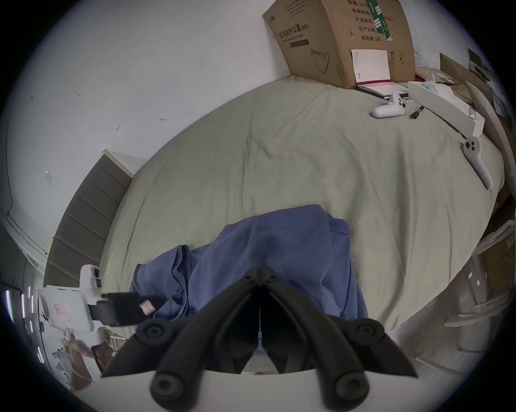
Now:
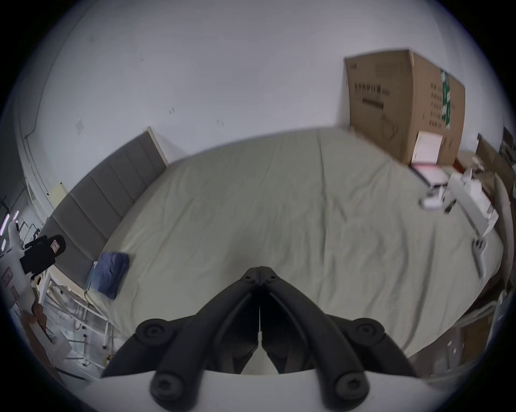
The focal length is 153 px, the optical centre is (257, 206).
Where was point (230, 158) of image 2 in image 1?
[176, 147]
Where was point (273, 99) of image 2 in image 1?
[203, 78]
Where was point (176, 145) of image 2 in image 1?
[134, 156]
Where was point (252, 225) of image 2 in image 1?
[184, 196]
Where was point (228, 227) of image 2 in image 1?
[167, 207]
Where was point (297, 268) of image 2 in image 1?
[217, 223]
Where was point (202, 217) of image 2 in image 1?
[151, 207]
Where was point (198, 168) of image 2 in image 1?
[152, 168]
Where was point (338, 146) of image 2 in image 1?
[272, 95]
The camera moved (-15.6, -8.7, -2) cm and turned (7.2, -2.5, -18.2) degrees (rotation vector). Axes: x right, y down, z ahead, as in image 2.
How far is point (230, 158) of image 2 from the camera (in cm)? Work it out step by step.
Same point in image 1: (176, 147)
Lens distortion: too large to triangulate
Depth by eye ~ 80.6 cm
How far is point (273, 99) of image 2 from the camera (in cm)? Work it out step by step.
Same point in image 1: (203, 78)
Lens distortion: too large to triangulate
Depth by eye ~ 83.2 cm
